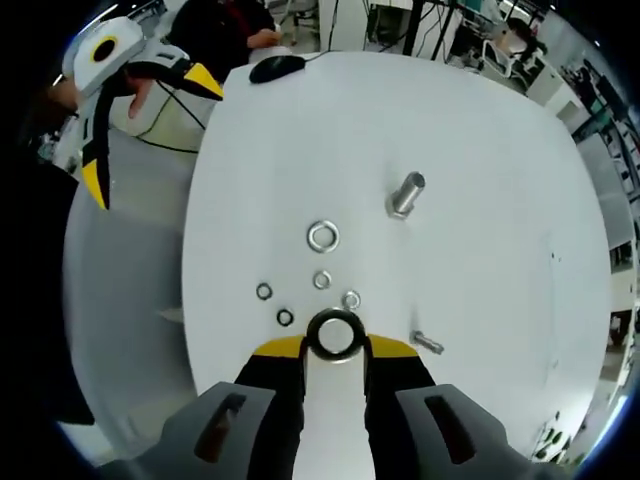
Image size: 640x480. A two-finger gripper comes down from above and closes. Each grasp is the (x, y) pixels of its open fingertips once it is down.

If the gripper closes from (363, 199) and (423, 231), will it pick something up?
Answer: No

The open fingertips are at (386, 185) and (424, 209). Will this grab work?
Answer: Yes

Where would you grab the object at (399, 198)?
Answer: [[382, 176], [430, 216]]

